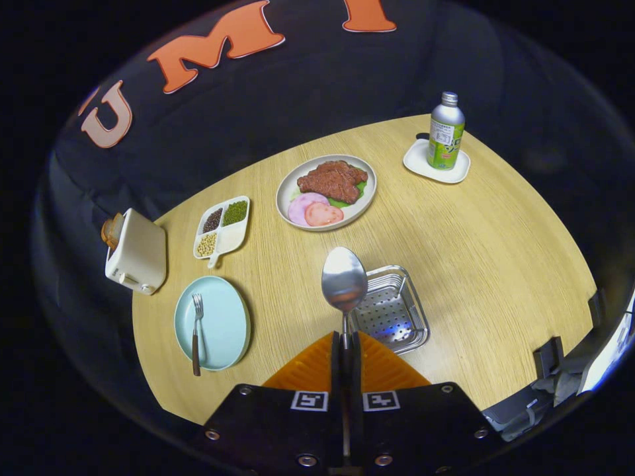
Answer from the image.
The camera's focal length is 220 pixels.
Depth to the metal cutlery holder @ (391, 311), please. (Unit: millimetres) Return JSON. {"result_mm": 266}
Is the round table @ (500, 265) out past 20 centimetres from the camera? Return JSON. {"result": true}
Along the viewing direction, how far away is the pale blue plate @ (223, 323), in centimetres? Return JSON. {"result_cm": 34.7}
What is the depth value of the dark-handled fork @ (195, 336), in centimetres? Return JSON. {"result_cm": 32.5}
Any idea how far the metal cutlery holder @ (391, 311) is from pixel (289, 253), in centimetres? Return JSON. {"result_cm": 20.9}
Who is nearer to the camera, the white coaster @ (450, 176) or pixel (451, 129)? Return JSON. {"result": "pixel (451, 129)"}
